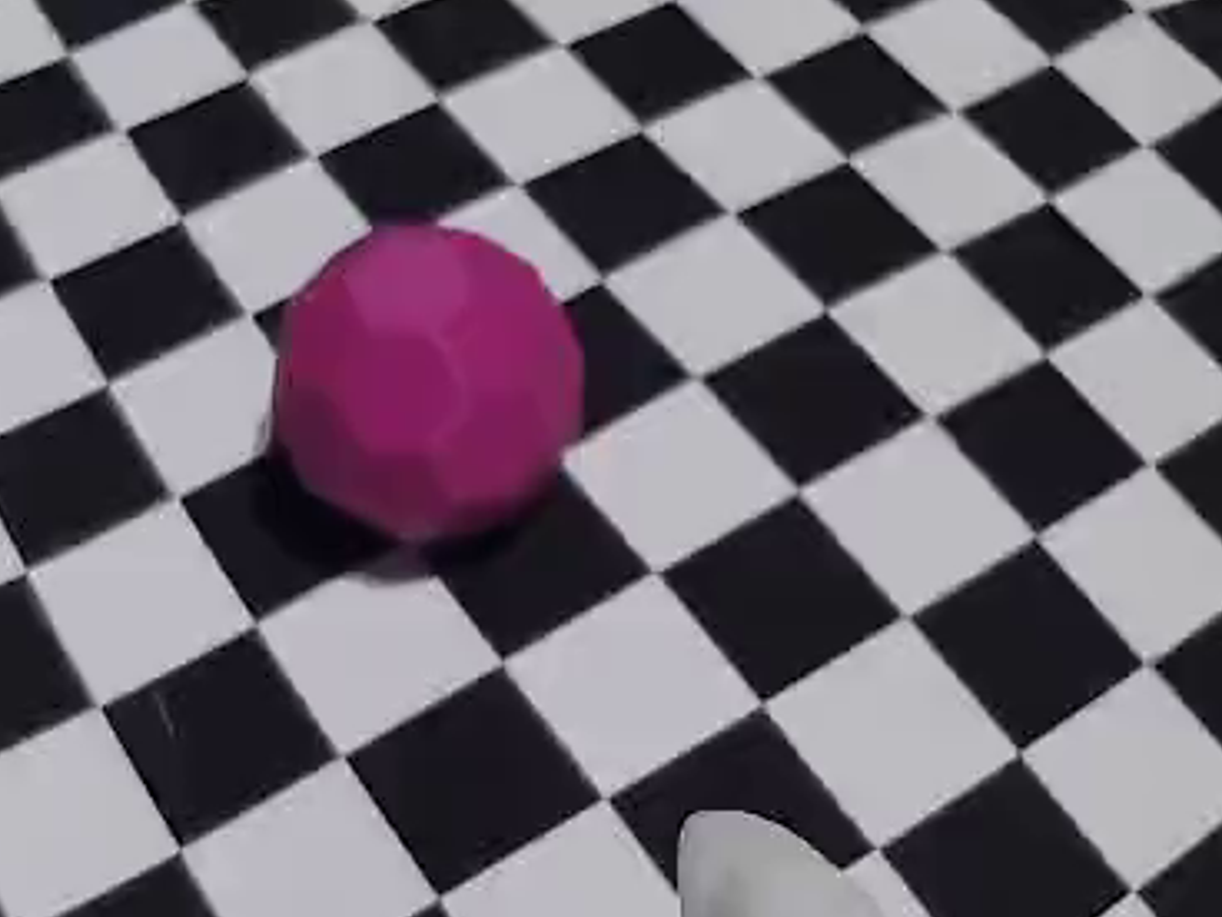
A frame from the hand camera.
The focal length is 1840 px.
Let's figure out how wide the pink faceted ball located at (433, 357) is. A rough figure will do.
Something like 3 cm.
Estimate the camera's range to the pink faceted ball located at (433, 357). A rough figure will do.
Close to 18 cm.
